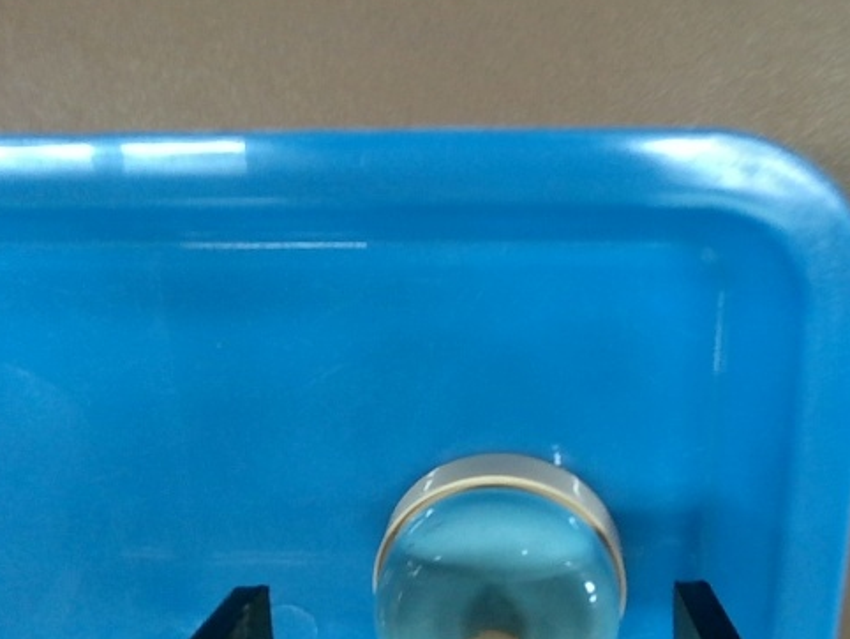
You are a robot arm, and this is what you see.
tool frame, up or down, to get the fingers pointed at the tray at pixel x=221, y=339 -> up
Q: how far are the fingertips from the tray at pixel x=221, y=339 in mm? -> 88 mm
